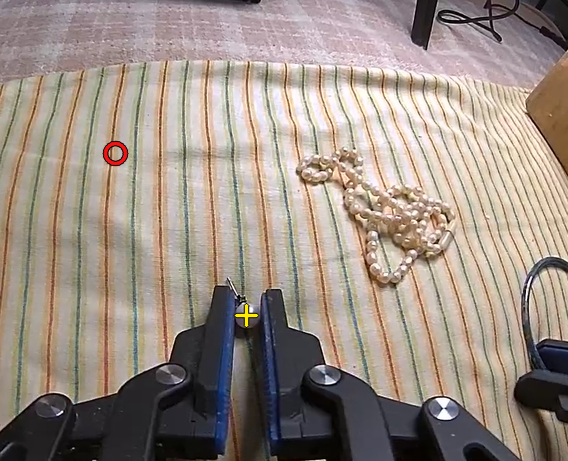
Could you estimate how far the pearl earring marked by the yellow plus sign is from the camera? 11.8 cm.
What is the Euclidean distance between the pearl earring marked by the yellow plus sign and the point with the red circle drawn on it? 7.7 cm.
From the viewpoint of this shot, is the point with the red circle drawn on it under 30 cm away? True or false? True.
